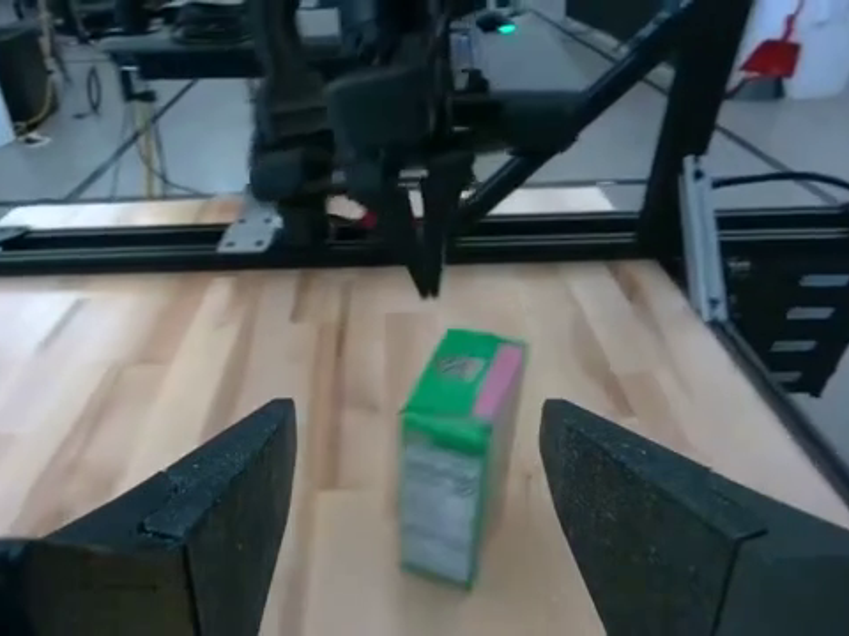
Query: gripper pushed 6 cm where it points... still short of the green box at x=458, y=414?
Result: yes
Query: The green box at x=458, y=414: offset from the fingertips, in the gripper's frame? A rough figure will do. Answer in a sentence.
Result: It's 0.03 m right, 0.07 m down and 0.12 m forward in the gripper's frame.
